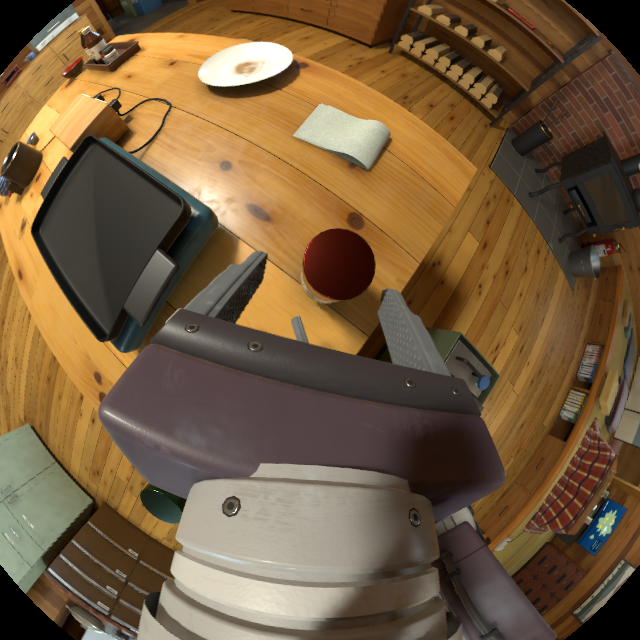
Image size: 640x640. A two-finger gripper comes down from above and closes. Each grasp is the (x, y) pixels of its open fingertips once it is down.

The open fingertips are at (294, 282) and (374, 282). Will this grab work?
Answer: Yes

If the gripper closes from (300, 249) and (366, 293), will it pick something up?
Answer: Yes

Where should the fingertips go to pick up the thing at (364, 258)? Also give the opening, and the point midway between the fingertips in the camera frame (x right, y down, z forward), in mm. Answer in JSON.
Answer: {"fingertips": [[305, 240], [364, 296]], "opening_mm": 90, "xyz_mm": [17, -57, 262]}

